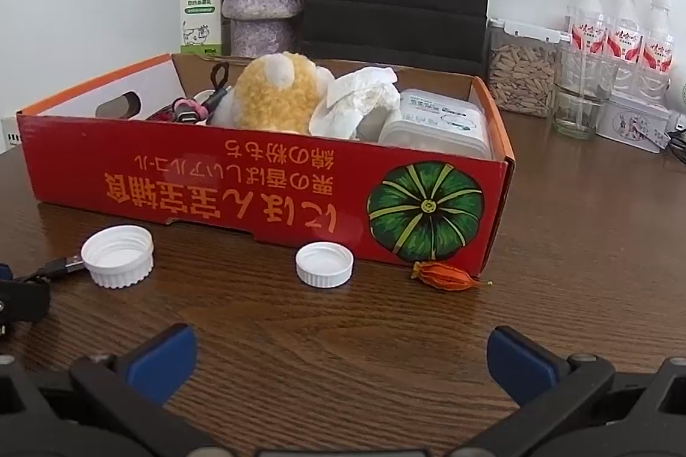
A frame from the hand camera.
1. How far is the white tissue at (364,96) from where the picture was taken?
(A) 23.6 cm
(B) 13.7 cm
A
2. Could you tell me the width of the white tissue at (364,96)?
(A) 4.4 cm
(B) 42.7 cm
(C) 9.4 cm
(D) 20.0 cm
A
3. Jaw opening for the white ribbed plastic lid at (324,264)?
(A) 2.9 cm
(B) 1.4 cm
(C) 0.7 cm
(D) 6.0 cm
A
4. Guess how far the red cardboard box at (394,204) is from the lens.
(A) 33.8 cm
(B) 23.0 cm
B
